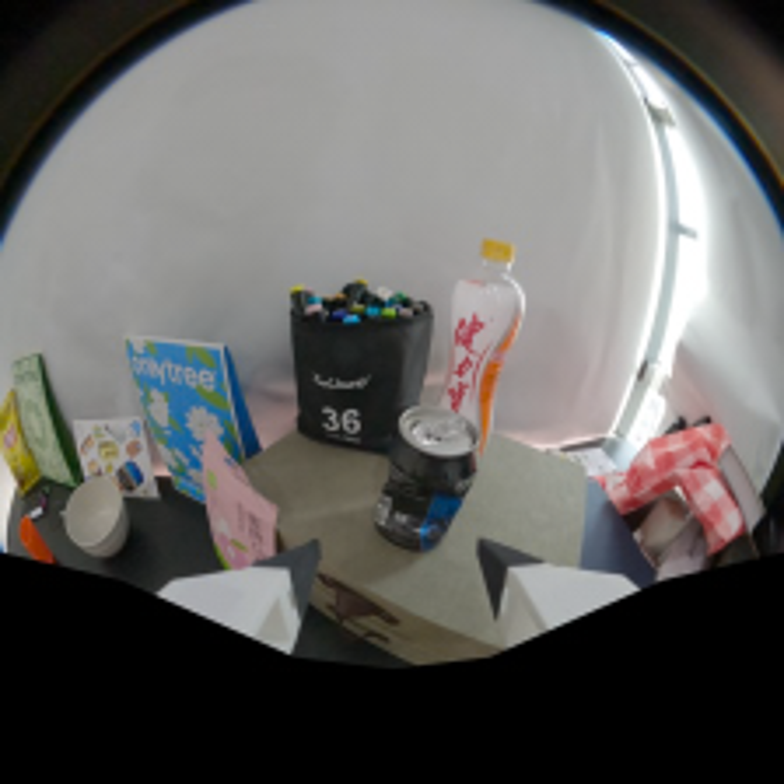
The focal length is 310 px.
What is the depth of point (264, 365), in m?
0.395
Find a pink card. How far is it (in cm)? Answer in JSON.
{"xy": [243, 519], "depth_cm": 26.0}
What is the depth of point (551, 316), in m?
0.468
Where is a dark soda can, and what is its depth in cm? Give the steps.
Pixel: (435, 449)
Edge pixels: (388, 469), (466, 489)
Span in pixels = √((466 − 388)² + (489 − 469)²) = 81 px
True span ≈ 5.3 cm
Distance = focal length × true span / span in pixels = 310 × 5.3 / 81 = 20.3 cm
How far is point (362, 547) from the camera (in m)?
0.230
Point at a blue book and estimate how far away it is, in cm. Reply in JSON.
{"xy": [190, 390], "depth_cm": 29.4}
